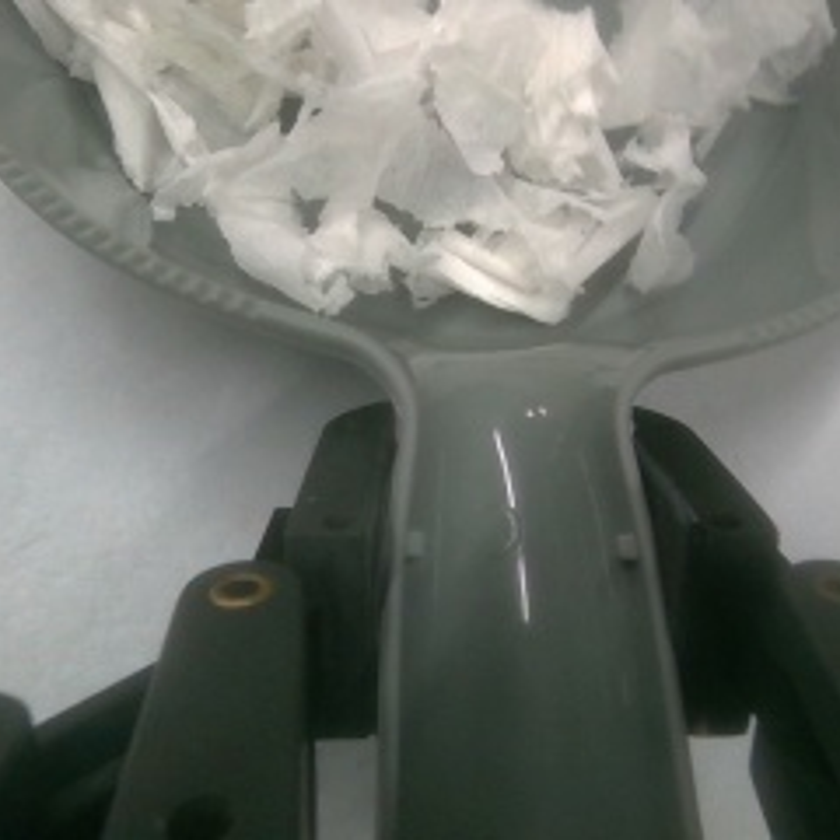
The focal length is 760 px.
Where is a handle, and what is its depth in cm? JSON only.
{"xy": [533, 719], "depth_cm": 7.4}
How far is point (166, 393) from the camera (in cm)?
11.9
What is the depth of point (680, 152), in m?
0.138
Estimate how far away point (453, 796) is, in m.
0.071
